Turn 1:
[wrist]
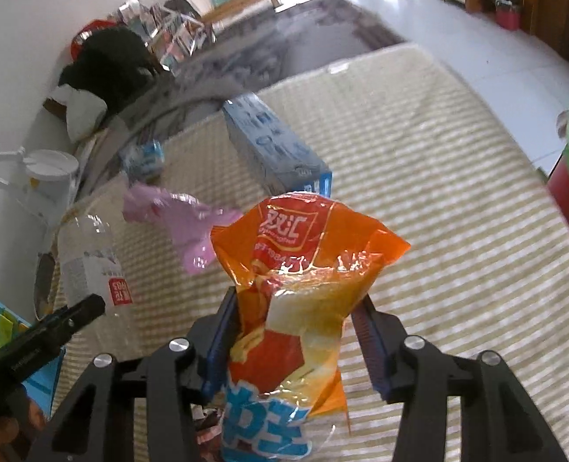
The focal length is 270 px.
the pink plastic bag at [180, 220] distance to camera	9.3 in
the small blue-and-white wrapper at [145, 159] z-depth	12.4 in
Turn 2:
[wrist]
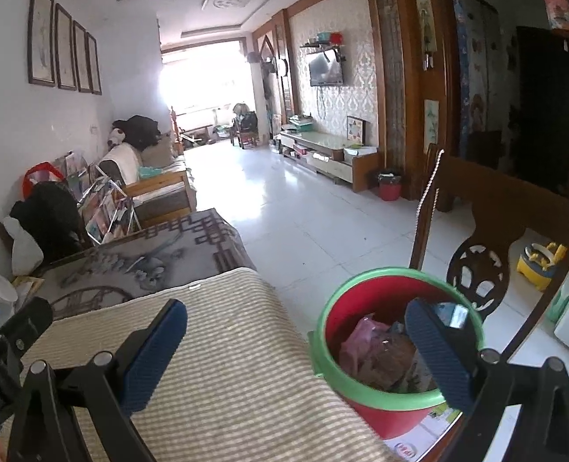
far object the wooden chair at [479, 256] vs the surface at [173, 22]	the surface at [173, 22]
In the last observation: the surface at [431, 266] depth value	60.1 in
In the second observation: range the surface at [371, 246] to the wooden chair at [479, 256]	53.1 in
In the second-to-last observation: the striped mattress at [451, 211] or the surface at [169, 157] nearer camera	the striped mattress at [451, 211]
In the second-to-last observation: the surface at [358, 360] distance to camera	6.5 in
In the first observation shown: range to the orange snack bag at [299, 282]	3.8 in
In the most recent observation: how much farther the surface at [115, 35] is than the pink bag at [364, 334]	69.6 in
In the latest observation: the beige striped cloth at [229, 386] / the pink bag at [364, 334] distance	8.5 in
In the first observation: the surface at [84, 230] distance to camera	7.5 in
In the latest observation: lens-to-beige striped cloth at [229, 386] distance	12.8 in
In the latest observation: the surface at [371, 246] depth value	71.4 in
